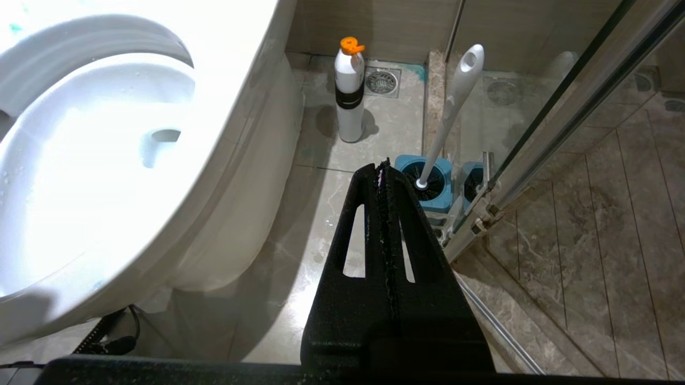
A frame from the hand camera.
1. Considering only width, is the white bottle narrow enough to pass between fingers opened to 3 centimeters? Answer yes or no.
No.
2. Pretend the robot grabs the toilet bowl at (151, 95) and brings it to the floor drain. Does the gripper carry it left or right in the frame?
Right.
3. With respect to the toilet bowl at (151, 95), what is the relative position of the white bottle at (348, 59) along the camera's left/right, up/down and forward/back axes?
32.0 centimeters right / 8.2 centimeters up / 6.4 centimeters forward.
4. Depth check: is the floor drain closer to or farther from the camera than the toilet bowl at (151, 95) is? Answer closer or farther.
Farther.
